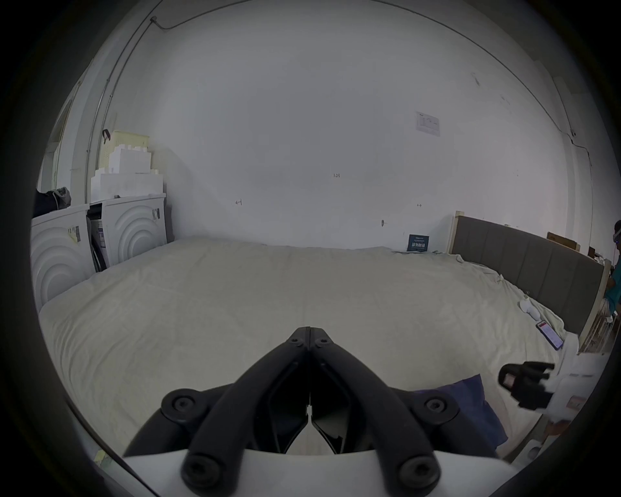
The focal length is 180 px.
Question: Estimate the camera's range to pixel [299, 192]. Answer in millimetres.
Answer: 1139 mm.

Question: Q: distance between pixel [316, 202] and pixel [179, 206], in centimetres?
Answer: 106.7 cm.

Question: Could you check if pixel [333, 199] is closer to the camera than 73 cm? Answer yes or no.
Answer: No.

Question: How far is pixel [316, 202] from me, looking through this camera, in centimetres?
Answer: 115.4 cm.

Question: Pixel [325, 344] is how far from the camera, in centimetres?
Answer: 8.8 cm.

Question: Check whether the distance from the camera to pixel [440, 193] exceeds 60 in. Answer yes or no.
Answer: No.

